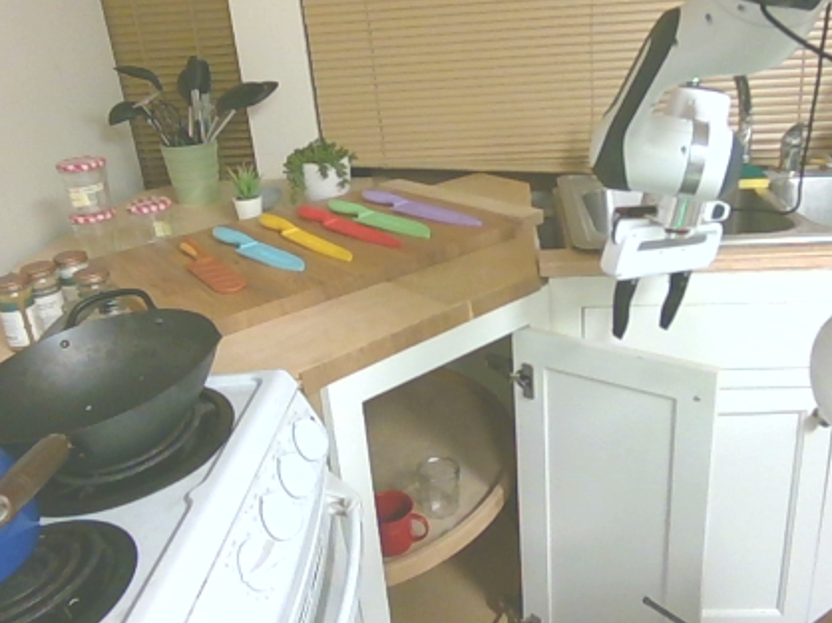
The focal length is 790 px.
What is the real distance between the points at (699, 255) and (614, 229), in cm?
16.7
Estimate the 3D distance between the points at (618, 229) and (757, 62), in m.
0.321
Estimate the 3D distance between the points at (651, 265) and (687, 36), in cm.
37.4
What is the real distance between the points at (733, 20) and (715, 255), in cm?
47.3
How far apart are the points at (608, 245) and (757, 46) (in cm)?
36.6
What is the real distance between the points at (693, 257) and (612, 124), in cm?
29.7
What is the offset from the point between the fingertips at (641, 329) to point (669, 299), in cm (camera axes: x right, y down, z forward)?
4.1, -4.3, 0.2
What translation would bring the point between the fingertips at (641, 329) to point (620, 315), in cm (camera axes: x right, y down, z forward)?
-4.0, -2.2, -3.9
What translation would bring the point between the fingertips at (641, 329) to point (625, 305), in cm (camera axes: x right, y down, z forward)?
-3.6, -3.6, -5.6
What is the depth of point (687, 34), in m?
0.767
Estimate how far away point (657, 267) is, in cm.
108.0
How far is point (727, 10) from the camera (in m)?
0.715
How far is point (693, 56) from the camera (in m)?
0.774
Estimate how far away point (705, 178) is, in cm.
91.8
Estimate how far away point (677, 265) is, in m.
1.100
